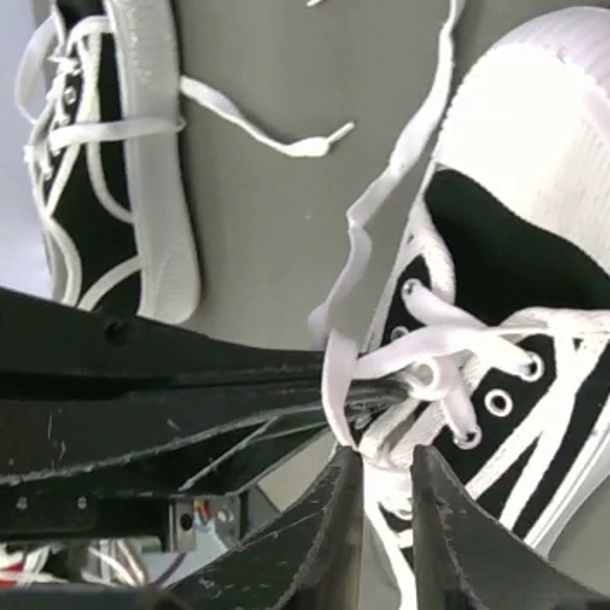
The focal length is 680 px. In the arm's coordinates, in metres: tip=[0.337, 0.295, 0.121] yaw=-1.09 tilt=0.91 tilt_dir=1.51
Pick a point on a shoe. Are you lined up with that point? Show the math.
Shoe: pixel (552, 310)
Spot straight below the gripper: (557, 374)
Error right in the image ≈ -0.005 m
Error up in the image ≈ 0.017 m
Image right, in the arm's axes = (cos(yaw), sin(yaw)) = (cos(-1.09), sin(-1.09)) = (0.462, -0.887)
Image up, in the arm's axes = (-sin(yaw), cos(yaw)) = (0.887, 0.462)
Move = error right × image right + error up × image up = -0.005 × (0.462, -0.887) + 0.017 × (0.887, 0.462) = (0.013, 0.012) m
Goal = tip + move = (0.337, 0.295) + (0.013, 0.012) = (0.350, 0.307) m
Length of the move = √(0.013² + 0.012²) = 0.018 m
Lined up (within 0.02 m)? 0.018 < 0.02, so yes
